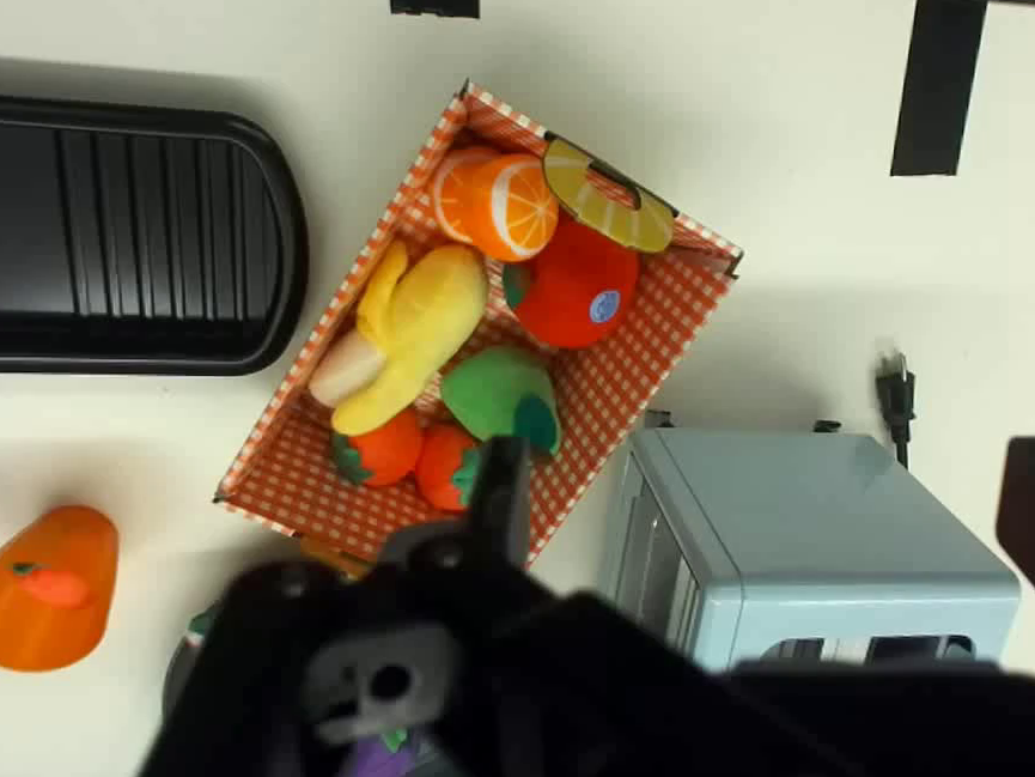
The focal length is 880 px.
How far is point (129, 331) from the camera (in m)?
0.52
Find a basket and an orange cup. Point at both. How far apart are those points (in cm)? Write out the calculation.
Basket: at (281, 490), depth ≈ 50.7 cm
Orange cup: at (31, 604), depth ≈ 52.2 cm
Difference in the image plane ≈ 16.9 cm
Depth difference = 52.2 - 50.7 = 1.5 cm
Straight-line distance = sqrt(difference in the image plane^2 + depth difference^2) = sqrt(16.9^2 + 1.5^2) = 17.0 cm
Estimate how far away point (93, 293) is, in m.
0.51
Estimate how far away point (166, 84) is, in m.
0.48
